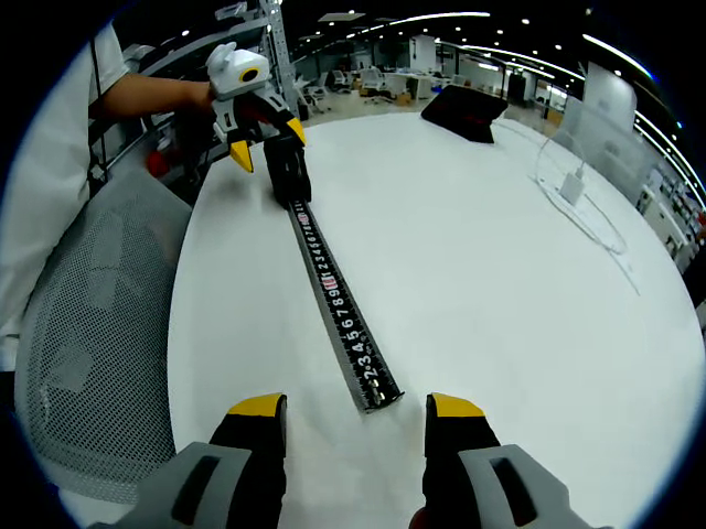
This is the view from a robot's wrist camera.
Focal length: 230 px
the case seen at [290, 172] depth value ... 24 cm
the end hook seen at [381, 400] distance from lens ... 13 cm
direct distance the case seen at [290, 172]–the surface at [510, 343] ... 28 cm
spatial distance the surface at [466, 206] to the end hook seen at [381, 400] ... 24 cm
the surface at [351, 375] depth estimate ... 15 cm
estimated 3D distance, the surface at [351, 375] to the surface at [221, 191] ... 37 cm
